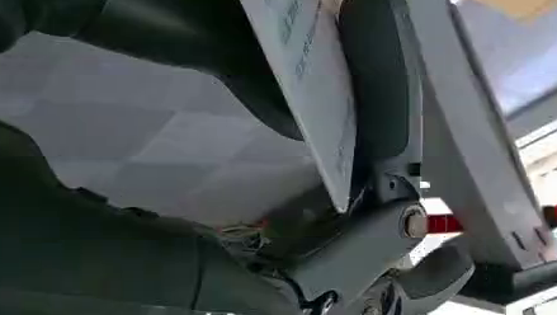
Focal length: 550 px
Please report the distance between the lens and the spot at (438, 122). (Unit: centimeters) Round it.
123 cm
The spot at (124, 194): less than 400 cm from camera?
yes
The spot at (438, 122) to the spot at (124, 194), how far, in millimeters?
2083 mm
